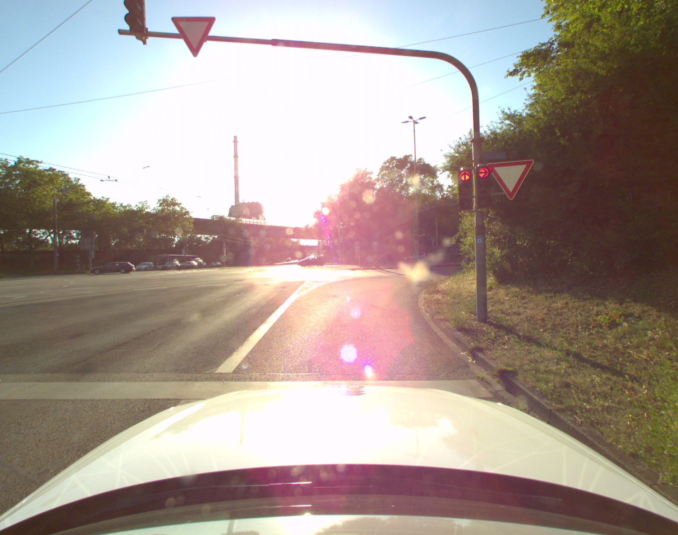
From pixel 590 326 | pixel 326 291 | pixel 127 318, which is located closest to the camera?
pixel 590 326

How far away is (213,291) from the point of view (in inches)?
608

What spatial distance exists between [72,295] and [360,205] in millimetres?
63737

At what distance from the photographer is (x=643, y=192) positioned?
729 cm

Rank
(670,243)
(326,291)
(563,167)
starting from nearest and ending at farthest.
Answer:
(670,243) < (563,167) < (326,291)

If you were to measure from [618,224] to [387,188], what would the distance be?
6625cm

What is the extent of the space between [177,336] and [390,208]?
237 ft

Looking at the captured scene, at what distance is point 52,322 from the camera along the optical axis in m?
8.40

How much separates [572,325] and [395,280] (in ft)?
44.5

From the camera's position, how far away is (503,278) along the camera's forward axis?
433 inches

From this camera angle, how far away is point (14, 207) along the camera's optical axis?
169 ft

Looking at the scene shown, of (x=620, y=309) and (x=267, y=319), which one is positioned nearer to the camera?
(x=620, y=309)

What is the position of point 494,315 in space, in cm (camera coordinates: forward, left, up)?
(744, -324, -99)

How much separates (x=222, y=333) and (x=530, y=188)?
7.92m

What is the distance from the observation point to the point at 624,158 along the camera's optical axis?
677 cm

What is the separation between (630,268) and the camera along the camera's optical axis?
7039mm

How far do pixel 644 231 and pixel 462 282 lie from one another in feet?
24.4

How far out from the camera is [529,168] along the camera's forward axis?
829 cm

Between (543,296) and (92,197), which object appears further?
(92,197)

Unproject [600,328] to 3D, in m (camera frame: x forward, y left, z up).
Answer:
(5.50, -4.01, -0.92)

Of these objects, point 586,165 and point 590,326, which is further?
point 586,165

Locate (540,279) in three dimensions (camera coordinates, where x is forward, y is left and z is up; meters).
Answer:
(9.09, -5.16, -0.29)

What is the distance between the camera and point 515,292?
8959 millimetres
